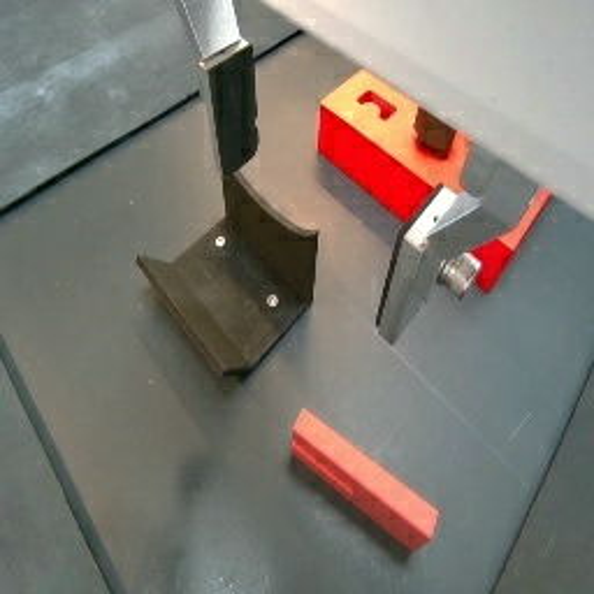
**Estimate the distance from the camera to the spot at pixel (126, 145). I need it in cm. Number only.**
44.2

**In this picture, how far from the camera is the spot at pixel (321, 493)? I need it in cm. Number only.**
26.9

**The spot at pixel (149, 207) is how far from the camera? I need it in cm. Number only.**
39.5

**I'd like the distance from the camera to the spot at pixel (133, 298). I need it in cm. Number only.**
34.3

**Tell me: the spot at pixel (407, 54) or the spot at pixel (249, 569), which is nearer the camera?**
spot at pixel (407, 54)

